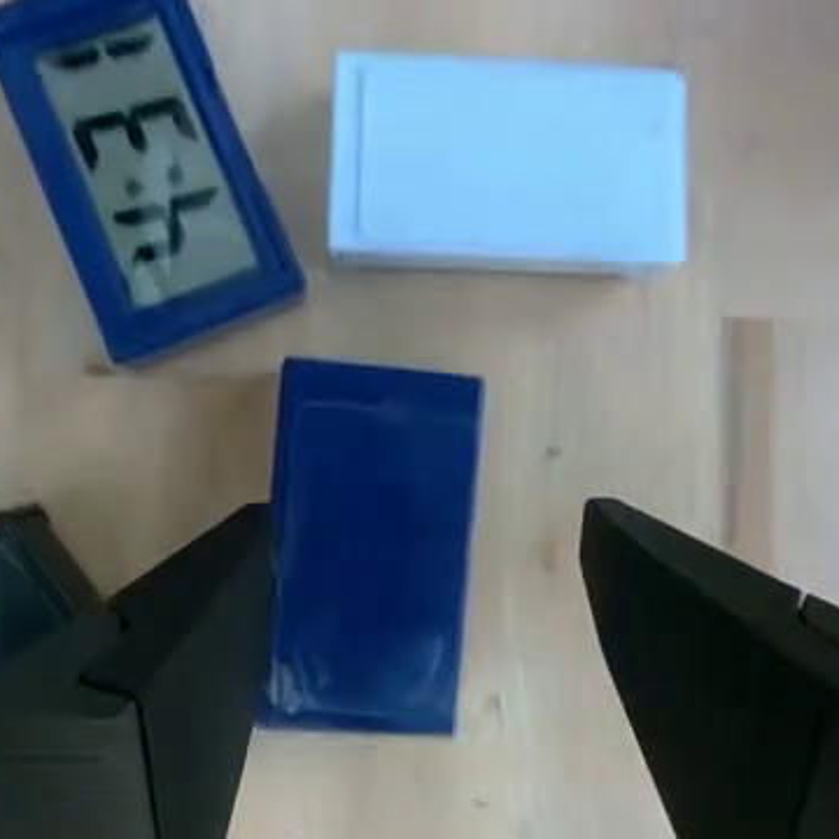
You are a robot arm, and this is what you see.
If the blue rectangle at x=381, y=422 were picked up and set down at the white block at x=509, y=161, it would have traveled across the image to the right.
Toward the white block at x=509, y=161, the blue rectangle must move in the image in this vertical direction: up.
